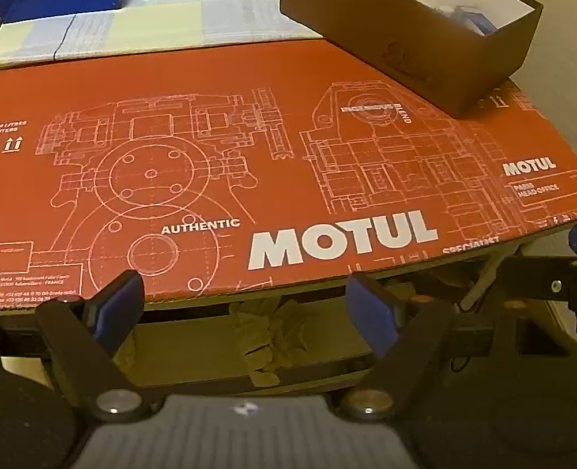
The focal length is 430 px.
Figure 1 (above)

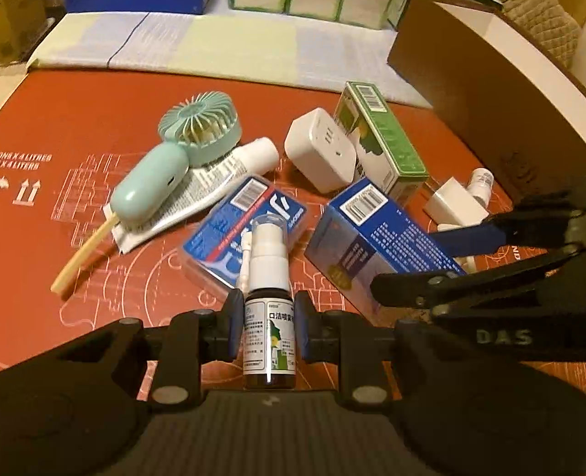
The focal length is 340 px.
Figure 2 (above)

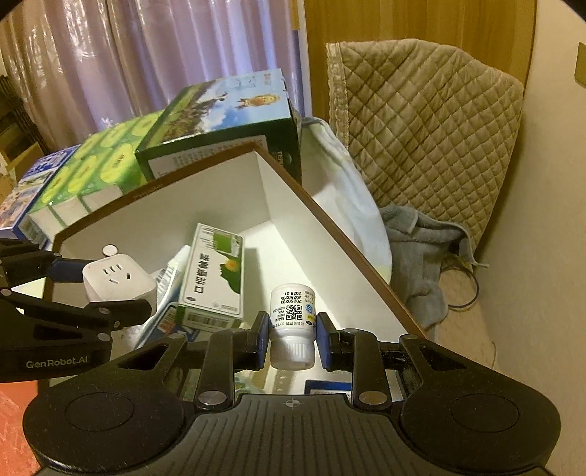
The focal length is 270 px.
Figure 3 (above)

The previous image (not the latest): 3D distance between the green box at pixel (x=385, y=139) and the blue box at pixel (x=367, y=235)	4.0 inches
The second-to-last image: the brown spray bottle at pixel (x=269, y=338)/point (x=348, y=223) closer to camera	The brown spray bottle at pixel (x=269, y=338)
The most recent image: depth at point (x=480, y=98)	14.0 inches
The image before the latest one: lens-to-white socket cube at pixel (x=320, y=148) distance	9.3 inches
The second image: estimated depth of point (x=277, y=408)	2.4 inches
